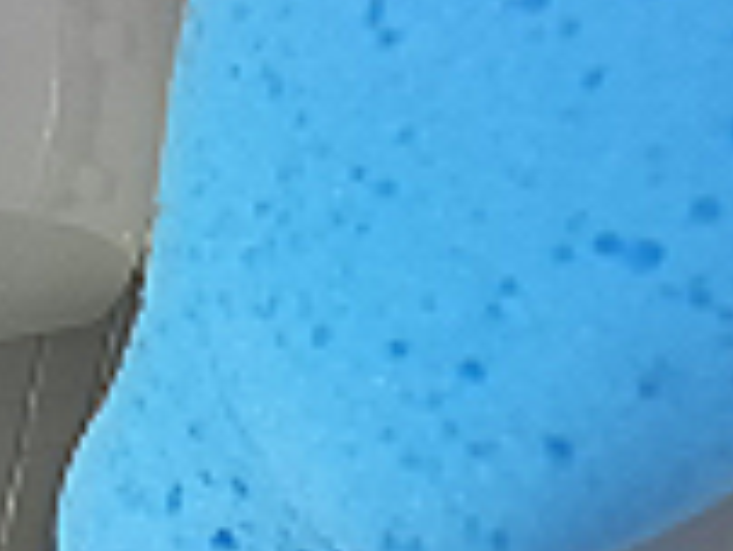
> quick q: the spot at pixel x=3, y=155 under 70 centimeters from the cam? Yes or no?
yes
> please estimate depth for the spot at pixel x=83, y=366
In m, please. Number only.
0.687
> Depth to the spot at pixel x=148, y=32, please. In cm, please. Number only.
38.5
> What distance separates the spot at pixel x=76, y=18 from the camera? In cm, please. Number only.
35.5
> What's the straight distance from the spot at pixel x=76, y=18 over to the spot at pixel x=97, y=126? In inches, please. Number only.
2.5
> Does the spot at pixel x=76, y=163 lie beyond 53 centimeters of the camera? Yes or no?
no
